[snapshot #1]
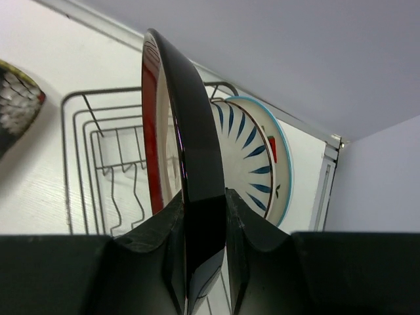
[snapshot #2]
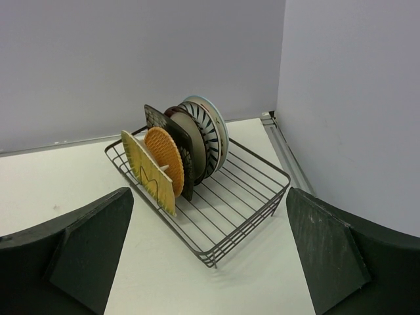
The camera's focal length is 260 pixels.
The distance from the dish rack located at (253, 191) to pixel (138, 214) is 28.8 cm.
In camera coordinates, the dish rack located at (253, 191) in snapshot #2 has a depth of 64.7 cm.
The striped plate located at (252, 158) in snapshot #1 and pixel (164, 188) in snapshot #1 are 11.6 cm apart.
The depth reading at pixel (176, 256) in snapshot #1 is 8.8 cm.
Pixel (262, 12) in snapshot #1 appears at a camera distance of 37.7 cm.
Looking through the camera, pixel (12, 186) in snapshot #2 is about 74.7 cm away.
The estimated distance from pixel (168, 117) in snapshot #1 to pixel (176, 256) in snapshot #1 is 15.4 cm.
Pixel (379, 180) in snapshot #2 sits 41.2 cm from the camera.
